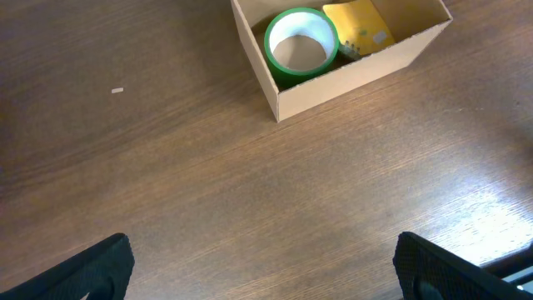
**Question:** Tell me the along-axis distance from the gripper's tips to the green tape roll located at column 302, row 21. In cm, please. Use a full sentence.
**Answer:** Along the gripper's pointing direction, the green tape roll located at column 302, row 21 lies ahead of the fingertips by 31.8 cm.

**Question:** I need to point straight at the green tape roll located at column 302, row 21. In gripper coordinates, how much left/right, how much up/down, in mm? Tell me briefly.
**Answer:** The gripper should go 45 mm right and 69 mm up.

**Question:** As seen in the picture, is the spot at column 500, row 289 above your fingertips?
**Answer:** No.

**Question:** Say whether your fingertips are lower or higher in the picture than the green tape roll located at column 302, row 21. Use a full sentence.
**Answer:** In the picture, the fingertips appear lower than the green tape roll located at column 302, row 21.

